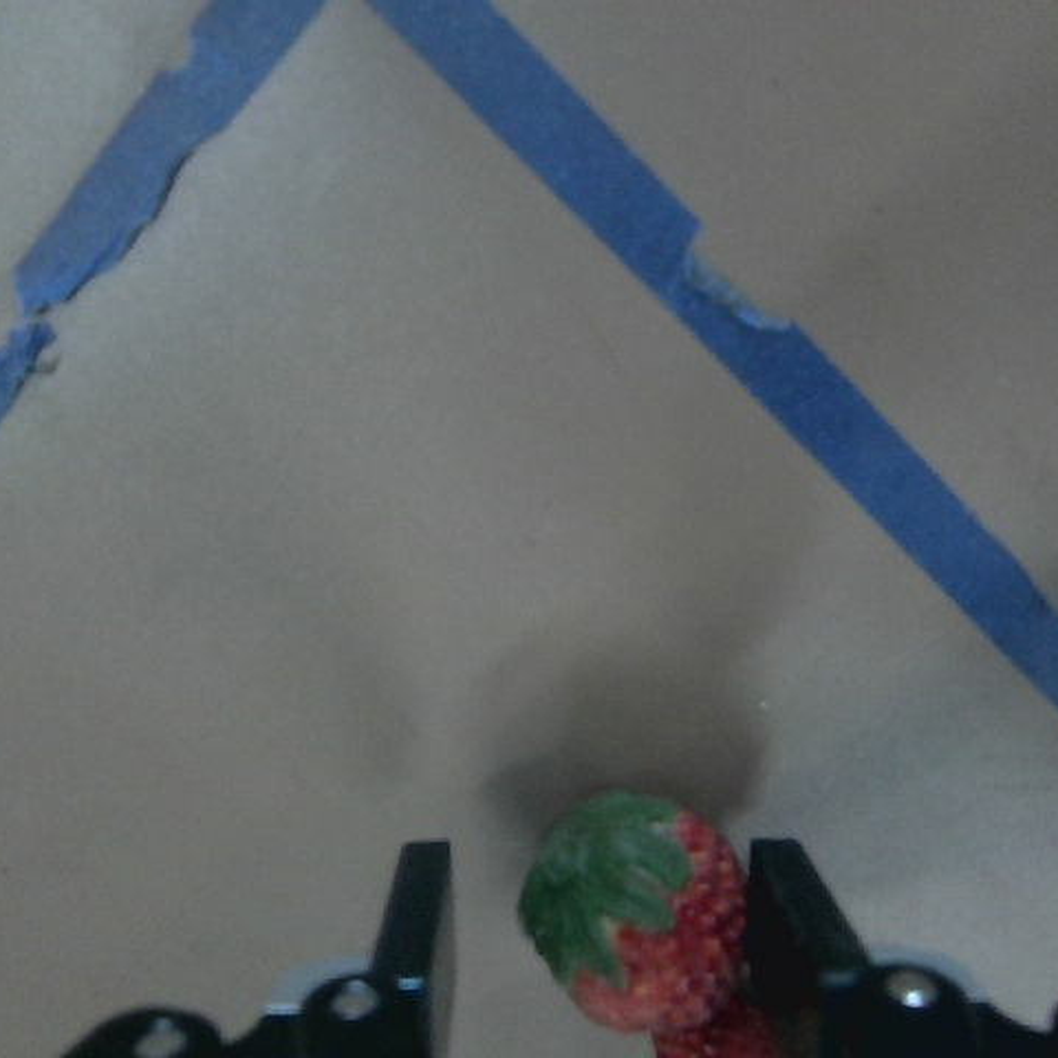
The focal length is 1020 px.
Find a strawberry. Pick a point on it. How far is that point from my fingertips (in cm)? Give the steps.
Where the fingertips would meet: pixel (599, 900), depth ≈ 16.0 cm
Strawberry: pixel (633, 891), depth ≈ 13.7 cm
Ahead = object depth - fingertip depth = 13.7 - 16.0 = -2.3 cm
Right of the fingertips ≈ 0.3 cm
Down from the fingertips ≈ -1.0 cm
Total distance = sqrt(ahead^2 + right^2 + down^2) = sqrt((-2.3)^2 + 0.3^2 + (-1.0)^2) = 2.5 cm
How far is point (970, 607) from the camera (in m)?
0.140
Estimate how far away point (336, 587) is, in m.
0.147
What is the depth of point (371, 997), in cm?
11.6
